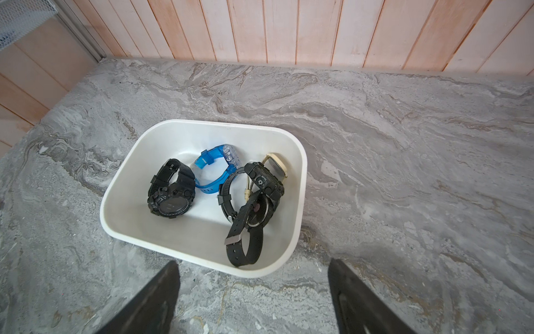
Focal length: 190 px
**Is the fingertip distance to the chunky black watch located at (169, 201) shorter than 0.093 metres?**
no

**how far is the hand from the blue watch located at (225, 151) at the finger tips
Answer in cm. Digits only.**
19.7

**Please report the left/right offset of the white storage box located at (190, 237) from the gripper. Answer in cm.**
9.3 to the left

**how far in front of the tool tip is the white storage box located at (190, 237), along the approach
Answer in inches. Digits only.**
5.0

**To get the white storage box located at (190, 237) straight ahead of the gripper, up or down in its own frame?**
down

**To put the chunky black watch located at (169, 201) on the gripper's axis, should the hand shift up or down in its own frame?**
down

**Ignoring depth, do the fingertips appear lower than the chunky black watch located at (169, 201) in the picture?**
yes

